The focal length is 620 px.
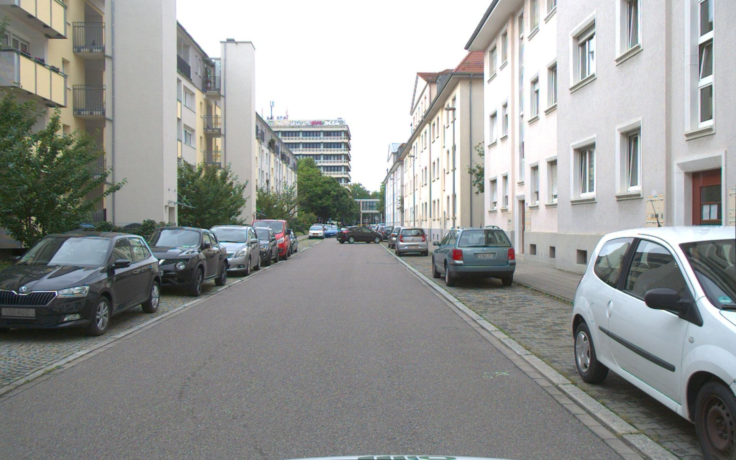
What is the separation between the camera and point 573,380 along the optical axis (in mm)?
6203

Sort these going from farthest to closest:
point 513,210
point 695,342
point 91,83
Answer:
point 91,83 > point 513,210 > point 695,342

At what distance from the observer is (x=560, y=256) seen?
18937 mm

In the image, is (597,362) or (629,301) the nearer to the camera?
(629,301)

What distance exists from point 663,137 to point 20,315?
11.9 metres

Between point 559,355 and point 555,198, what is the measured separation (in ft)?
48.8

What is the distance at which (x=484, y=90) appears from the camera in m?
31.8

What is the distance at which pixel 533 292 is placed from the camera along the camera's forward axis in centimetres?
1392

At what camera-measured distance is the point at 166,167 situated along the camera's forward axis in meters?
28.7

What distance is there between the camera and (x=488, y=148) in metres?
31.0

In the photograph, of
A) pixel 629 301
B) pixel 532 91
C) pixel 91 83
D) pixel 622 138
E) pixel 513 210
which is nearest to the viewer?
pixel 629 301

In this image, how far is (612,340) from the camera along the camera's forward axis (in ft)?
18.5

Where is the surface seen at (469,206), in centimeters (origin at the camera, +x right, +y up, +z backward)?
(595, 119, -3843)

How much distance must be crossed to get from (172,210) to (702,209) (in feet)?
80.2

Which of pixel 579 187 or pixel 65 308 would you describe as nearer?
pixel 65 308

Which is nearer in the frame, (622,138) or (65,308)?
(65,308)

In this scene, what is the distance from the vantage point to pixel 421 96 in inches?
2285

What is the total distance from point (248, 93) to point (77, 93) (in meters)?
24.6

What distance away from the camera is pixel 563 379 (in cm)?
628

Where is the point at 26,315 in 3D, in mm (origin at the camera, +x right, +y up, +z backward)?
(-4836, -1179, -8611)

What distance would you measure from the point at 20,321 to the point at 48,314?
34 cm

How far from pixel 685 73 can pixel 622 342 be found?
28.0 feet

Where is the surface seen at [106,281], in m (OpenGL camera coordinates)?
(-4.09, -0.81, -9.47)
